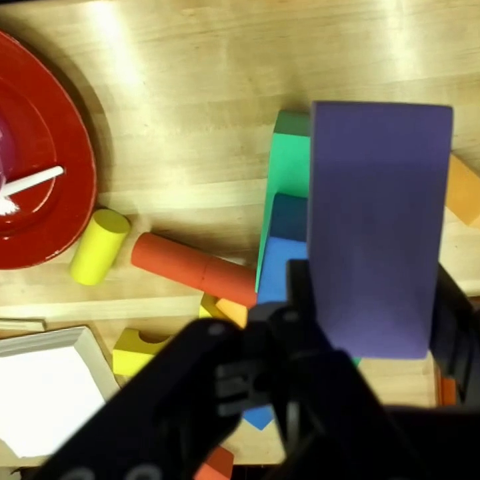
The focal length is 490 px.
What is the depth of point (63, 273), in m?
0.547
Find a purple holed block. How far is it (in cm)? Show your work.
Location: (381, 219)
Endpoints: (372, 358), (382, 103)
Span in pixels = √((382 − 372)² + (358 − 103)²) = 255 px
Physical span ≈ 7.4 cm
Depth = focal length × physical span / span in pixels = 490 × 7.4 / 255 = 14.2 cm
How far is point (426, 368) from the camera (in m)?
0.573
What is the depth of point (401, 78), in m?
0.424
